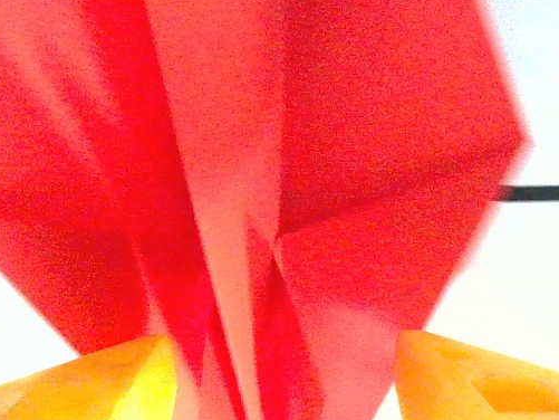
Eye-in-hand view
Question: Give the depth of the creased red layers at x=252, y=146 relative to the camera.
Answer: 4.0 in

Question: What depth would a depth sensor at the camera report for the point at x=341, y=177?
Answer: 4.1 in

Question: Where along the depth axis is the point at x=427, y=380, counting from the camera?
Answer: 3.0 in

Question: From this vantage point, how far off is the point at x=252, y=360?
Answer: 4.5 in

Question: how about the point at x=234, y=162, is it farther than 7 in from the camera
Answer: no

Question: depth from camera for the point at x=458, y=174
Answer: 4.1 in

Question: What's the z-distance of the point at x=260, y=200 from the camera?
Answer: 4.1 in

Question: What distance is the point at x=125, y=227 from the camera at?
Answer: 4.2 in

